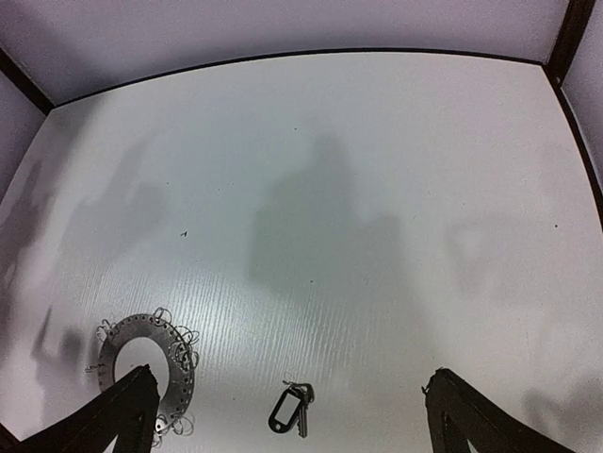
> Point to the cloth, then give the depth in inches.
I'd need a view that shows the cloth, and this one doesn't.
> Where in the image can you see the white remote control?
There isn't a white remote control in this view.
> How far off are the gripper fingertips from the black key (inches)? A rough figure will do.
About 8 inches
